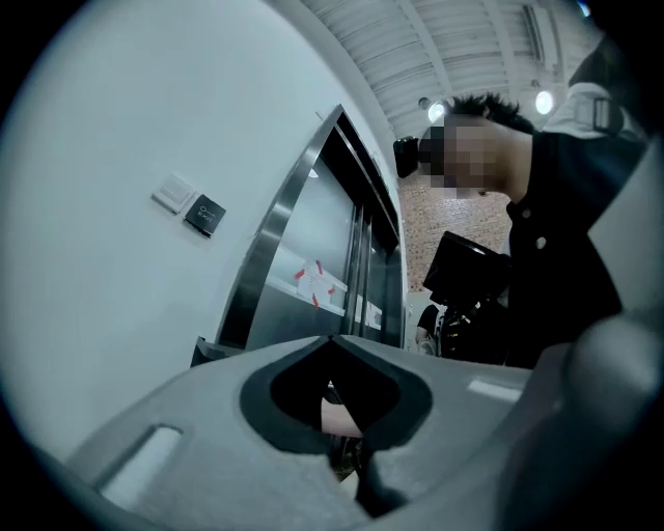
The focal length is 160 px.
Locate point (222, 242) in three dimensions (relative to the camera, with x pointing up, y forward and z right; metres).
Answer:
(0.058, 0.389, -0.311)

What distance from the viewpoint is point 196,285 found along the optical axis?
318 mm

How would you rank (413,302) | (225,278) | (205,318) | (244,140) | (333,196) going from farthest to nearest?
(413,302), (333,196), (244,140), (225,278), (205,318)

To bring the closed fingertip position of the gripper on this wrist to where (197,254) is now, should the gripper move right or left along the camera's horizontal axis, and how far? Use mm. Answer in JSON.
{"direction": "left", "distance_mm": 354}

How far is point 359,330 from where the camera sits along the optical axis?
1.254 meters

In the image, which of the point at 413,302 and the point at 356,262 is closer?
the point at 356,262

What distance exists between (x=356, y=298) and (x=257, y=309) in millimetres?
807

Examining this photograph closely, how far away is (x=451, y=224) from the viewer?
8.314 ft

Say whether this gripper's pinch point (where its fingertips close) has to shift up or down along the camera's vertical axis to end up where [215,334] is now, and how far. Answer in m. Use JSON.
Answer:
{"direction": "down", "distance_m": 0.133}

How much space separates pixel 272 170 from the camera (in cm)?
56.3

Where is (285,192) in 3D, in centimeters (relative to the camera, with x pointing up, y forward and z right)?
(26.9, 55.8, -17.9)

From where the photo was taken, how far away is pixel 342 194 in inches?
58.90

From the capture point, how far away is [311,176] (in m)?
1.100

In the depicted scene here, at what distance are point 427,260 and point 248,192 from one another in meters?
2.852

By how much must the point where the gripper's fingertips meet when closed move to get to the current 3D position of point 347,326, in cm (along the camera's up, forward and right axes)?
(-41.4, 98.8, 9.8)

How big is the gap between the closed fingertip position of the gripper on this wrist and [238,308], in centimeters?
36.7

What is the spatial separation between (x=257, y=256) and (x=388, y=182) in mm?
3755

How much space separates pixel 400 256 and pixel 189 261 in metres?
2.418

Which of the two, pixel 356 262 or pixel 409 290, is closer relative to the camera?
pixel 356 262

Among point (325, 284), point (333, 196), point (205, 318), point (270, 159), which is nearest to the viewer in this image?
point (205, 318)

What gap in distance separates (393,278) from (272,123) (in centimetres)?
217.2

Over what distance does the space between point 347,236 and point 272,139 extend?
98.3 centimetres

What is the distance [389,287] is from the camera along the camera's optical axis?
2.139m

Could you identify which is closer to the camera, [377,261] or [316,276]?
[316,276]

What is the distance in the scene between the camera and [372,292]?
1.752 meters

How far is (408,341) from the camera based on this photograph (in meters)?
1.712

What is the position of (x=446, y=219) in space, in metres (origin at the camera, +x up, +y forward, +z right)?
(0.857, 2.647, 2.254)
